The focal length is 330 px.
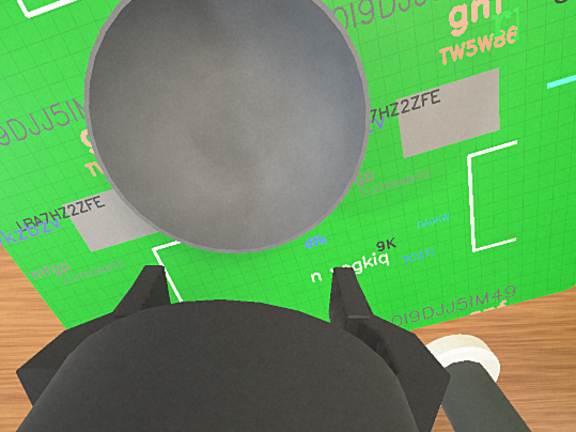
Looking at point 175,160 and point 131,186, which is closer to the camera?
point 131,186

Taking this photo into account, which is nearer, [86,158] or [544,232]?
[86,158]

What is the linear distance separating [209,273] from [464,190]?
237 mm

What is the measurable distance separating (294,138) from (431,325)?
0.248 m

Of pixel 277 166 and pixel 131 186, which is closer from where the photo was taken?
pixel 131 186

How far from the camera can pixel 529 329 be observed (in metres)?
0.364

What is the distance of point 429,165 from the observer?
0.908ft

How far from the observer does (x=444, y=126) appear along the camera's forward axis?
26.5cm

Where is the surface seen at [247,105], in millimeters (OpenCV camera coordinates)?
(-30, -81, 243)

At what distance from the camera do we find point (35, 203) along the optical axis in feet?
0.868

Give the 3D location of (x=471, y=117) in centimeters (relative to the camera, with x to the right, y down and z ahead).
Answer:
(14.3, -7.7, 26.3)

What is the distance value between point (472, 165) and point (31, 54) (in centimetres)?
34.2

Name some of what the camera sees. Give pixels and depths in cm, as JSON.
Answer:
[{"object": "bowl", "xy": [227, 106], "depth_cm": 24.2}]

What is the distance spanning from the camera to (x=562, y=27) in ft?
0.793

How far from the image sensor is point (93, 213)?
10.70 inches

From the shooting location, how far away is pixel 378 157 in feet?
0.889

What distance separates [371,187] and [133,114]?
0.627 feet

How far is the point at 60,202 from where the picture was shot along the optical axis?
26.6cm
